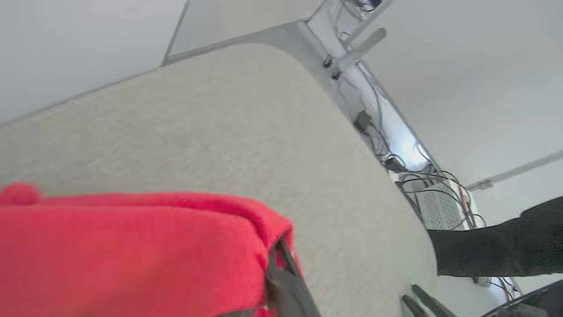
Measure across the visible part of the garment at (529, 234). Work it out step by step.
Real span ≈ 17.2 cm
Edge pixels: (524, 211), (540, 274)
Apparent span = √((540 - 524)² + (274 - 211)²) = 65 px
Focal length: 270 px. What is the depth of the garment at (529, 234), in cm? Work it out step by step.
Depth = focal length × real span / apparent span = 270 × 17.2 / 65 = 71.4 cm
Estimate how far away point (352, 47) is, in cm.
131.5
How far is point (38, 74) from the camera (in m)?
0.29
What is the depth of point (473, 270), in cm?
82.6
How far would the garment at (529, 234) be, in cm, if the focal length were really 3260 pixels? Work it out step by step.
Depth = focal length × real span / apparent span = 3260 × 17.2 / 65 = 862.6 cm
